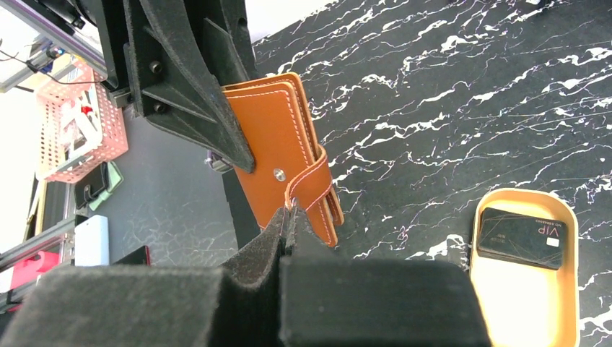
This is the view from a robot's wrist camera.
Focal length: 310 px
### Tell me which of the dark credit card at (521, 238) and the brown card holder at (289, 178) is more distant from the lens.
It's the dark credit card.

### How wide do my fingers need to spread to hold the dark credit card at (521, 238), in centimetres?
I'd put it at 5.8 centimetres.

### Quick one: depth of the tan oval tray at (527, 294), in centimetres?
About 37.1 centimetres from the camera.

